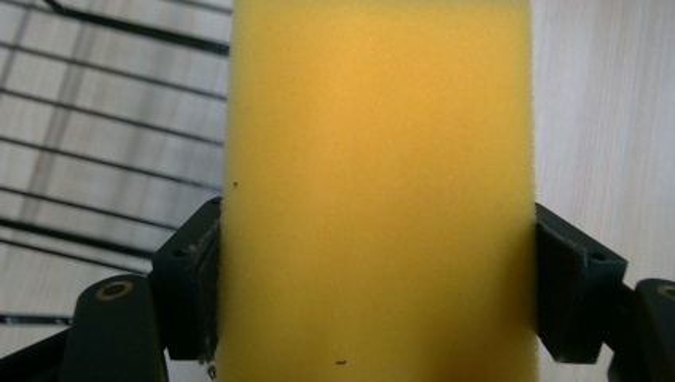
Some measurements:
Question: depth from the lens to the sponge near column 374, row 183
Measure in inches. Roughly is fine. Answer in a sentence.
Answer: It's 3 in away.

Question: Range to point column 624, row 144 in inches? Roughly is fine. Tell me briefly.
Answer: Maybe 7 in.

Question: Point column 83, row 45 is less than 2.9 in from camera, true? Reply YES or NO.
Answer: NO

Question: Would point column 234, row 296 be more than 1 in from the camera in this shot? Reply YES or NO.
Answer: YES

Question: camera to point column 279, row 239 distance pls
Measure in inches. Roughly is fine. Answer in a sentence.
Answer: That's 3 in.

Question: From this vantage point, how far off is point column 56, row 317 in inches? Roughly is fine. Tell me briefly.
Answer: 6 in from the camera.

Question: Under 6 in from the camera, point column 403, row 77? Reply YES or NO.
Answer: YES

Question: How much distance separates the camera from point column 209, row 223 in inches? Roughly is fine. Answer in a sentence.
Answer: It's roughly 3 in from the lens.

